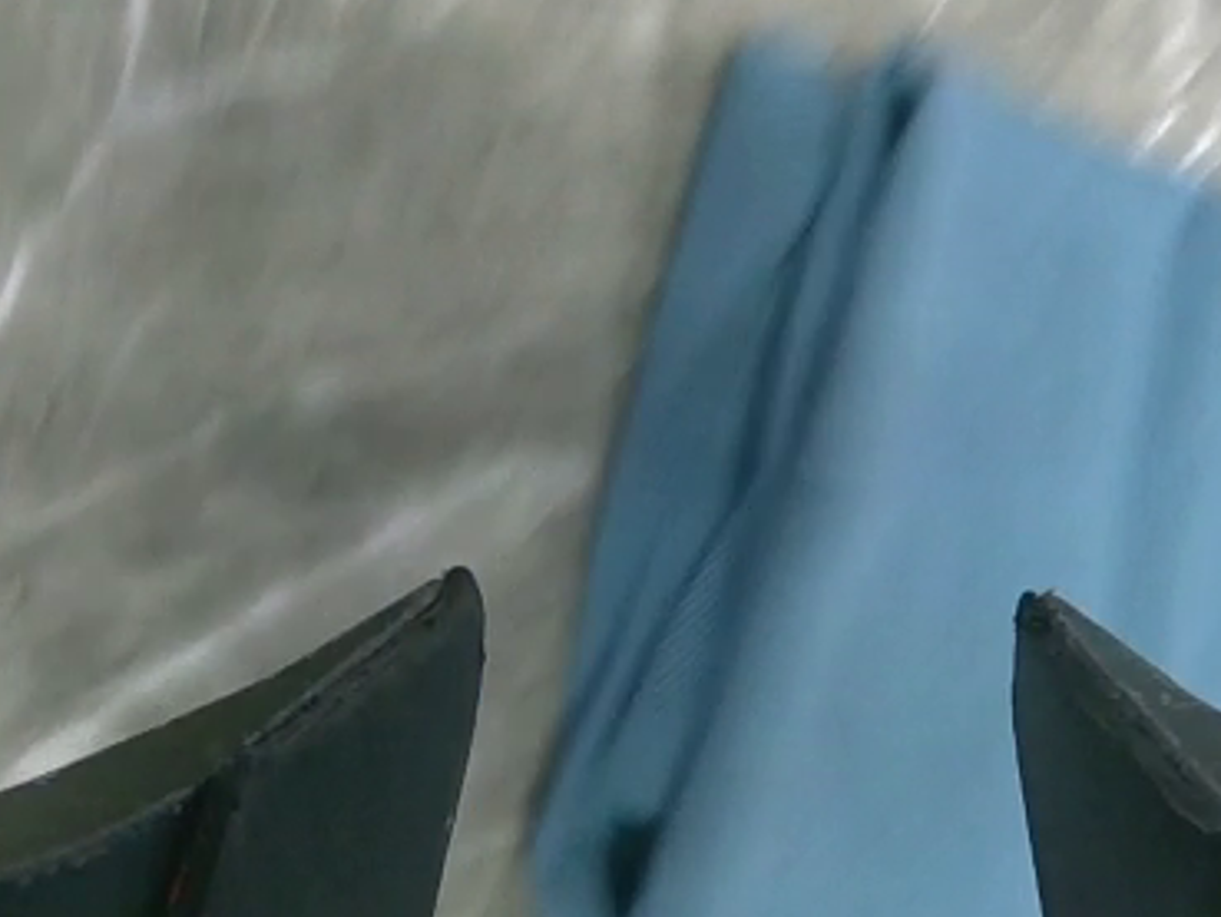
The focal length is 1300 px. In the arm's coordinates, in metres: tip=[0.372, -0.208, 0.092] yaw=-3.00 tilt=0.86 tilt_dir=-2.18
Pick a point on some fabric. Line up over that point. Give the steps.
Fabric: at (974, 362)
Where the gripper would land: (466, 459)
Error right in the image ≈ 0.088 m
Error up in the image ≈ 0.010 m
Image right, in the arm's axes = (cos(yaw), sin(yaw)) = (cos(-3.00), sin(-3.00)) = (-0.990, -0.141)
Image up, in the arm's axes = (-sin(yaw), cos(yaw)) = (0.141, -0.990)
Move = error right × image right + error up × image up = 0.088 × (-0.990, -0.141) + 0.010 × (0.141, -0.990) = (-0.086, -0.022) m
New position = tip + move = (0.372, -0.208) + (-0.086, -0.022) = (0.286, -0.230) m
Length of the move = √((-0.086)² + (-0.022)²) = 0.089 m
Lined up before the move (within 0.02 m)? 0.089 ≥ 0.02, so no
